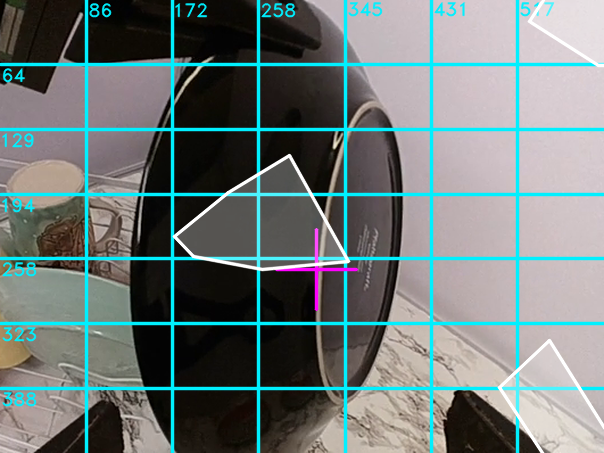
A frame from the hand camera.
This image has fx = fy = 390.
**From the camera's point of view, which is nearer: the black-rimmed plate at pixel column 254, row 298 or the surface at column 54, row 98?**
The black-rimmed plate at pixel column 254, row 298

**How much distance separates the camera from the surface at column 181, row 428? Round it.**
About 10 cm

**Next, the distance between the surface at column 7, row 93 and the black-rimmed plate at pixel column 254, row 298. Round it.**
About 52 cm

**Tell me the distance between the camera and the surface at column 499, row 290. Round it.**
About 51 cm

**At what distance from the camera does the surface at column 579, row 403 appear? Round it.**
About 47 cm

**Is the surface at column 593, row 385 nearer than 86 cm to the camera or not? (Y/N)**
Y

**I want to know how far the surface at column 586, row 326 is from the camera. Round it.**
About 44 cm

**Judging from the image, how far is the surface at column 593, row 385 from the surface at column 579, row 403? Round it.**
About 4 cm

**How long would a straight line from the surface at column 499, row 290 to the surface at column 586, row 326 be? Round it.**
About 14 cm

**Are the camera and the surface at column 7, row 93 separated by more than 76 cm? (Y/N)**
N

